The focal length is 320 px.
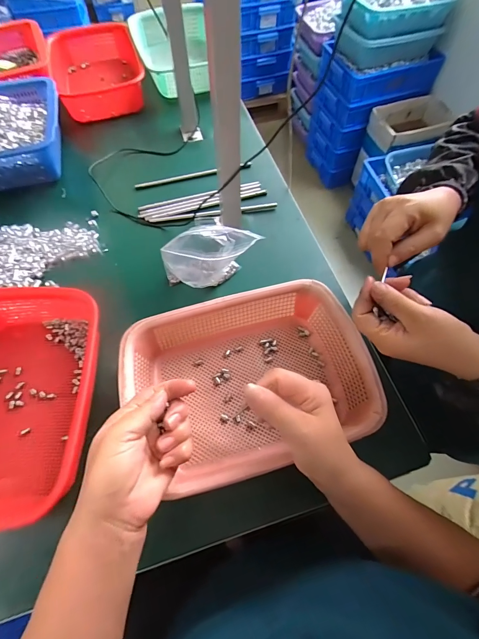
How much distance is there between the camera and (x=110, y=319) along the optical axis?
1.767ft

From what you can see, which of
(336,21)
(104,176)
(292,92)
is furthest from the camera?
(292,92)

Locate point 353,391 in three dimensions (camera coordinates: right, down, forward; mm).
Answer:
(147, 92, 414)

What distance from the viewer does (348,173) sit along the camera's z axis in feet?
5.924

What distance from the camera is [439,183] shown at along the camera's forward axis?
0.351 m

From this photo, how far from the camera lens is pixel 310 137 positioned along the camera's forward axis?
74.68 inches

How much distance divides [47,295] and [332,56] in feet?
5.899

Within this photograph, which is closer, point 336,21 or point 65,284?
point 65,284

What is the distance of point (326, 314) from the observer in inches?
17.61

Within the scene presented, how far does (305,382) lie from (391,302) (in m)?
0.105

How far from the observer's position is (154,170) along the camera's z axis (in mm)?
669

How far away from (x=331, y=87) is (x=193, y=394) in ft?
5.728

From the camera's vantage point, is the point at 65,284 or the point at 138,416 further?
the point at 65,284

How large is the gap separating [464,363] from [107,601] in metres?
0.345

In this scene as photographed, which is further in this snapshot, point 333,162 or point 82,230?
point 333,162

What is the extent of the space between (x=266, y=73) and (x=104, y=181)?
187.1 centimetres

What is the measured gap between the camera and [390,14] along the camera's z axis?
1248 mm

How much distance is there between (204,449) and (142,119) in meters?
0.773

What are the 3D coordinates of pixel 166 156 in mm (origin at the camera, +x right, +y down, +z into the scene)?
(-156, -347, 688)

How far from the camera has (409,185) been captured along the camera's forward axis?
15.11 inches

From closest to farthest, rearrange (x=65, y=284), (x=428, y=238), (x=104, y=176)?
(x=428, y=238), (x=65, y=284), (x=104, y=176)

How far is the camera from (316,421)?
278 millimetres

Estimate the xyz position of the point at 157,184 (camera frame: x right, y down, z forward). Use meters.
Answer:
(-0.166, -0.273, 0.653)
